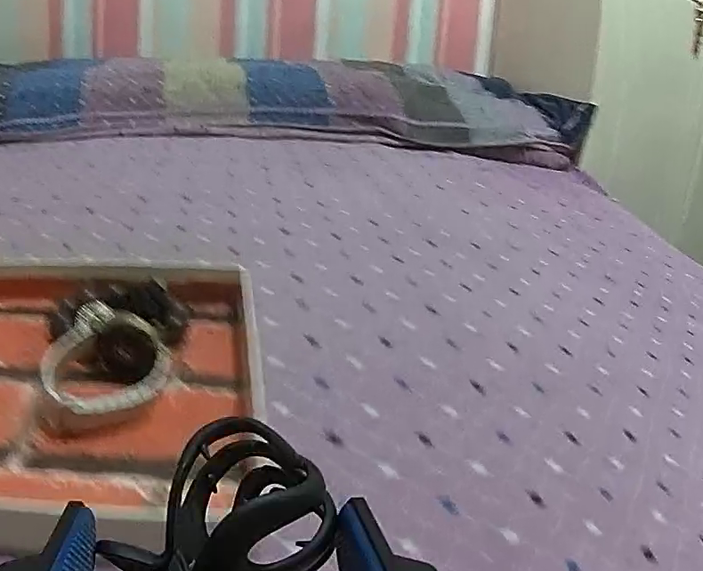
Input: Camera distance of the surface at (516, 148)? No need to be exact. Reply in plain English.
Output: The camera sees the surface at (516, 148) at a depth of 121 centimetres.
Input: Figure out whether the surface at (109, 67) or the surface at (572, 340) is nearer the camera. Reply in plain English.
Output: The surface at (572, 340) and the surface at (109, 67) differ in depth, and the closer of them is the surface at (572, 340).
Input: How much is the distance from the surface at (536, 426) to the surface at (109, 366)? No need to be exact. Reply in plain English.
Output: The segment joining the surface at (536, 426) and the surface at (109, 366) has a length of 27 centimetres.
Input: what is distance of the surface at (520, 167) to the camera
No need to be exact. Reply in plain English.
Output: Measured from the camera, the surface at (520, 167) is 118 centimetres away.
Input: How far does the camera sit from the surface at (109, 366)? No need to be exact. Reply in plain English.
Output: The surface at (109, 366) is at a depth of 30 centimetres.
